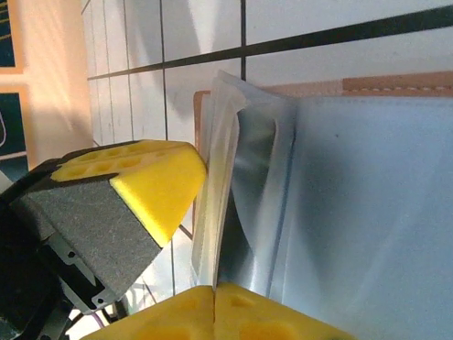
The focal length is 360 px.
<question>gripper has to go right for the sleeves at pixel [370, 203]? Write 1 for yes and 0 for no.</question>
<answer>1</answer>
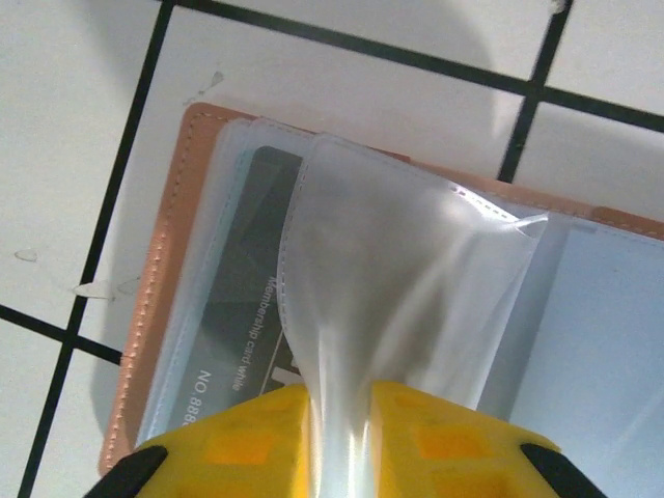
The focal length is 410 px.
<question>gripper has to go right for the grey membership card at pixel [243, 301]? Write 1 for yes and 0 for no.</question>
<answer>0</answer>
